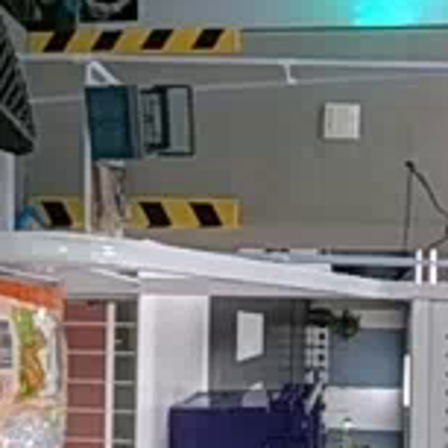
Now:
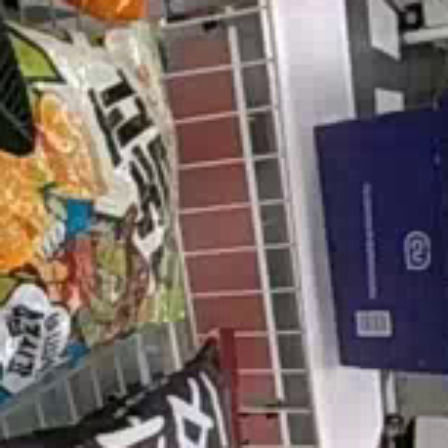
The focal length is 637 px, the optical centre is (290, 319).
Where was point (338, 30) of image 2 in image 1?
[200, 325]
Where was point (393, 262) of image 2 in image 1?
out of view
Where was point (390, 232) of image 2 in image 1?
out of view
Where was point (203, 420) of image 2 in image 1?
out of view
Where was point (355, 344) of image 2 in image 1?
out of view
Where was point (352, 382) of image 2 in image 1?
out of view
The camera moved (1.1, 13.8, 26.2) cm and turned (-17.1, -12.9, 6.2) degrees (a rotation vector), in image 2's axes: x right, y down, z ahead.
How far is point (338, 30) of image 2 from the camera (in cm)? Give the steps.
Same point in image 1: (200, 325)
Lens distortion: small
Without the rotation = (200, 325) rotated by (17.1, 12.9, -6.2) degrees = (335, 132)
Shift in y = 132 - 30 = 102 px
Pixels from centre = 132 - 319 = -187 px
Depth = (focal length × move down - pixels from centre × move ahead) / shift = (637 × 13.8 - (-187) × 26.2) / 102 = (8790.6 - (-4899.4)) / 102 = 13690 / 102 = 134.2 cm
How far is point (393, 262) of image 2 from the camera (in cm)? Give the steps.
Same point in image 1: out of view, so can't triangulate
Estimated depth ≈ 121.7 cm
